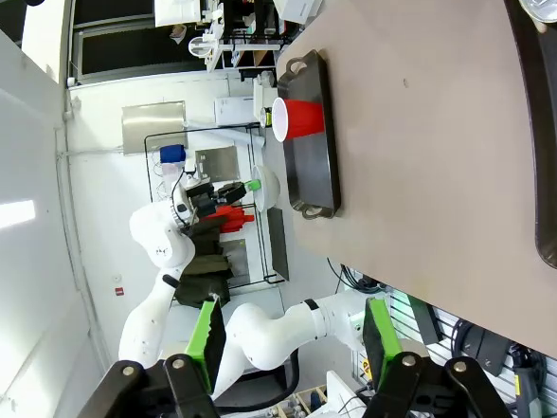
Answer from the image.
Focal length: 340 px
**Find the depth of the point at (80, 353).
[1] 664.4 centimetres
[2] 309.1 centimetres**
[2] 309.1 centimetres

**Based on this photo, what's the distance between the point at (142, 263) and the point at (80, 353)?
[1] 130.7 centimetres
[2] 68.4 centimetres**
[1] 130.7 centimetres

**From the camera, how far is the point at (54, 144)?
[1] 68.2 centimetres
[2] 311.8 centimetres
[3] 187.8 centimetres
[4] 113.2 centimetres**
[2] 311.8 centimetres

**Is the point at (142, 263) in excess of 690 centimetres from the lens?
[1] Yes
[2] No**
[2] No

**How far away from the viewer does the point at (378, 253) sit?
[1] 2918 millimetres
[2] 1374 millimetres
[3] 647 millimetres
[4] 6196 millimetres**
[3] 647 millimetres

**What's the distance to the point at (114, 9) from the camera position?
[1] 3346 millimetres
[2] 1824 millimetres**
[1] 3346 millimetres

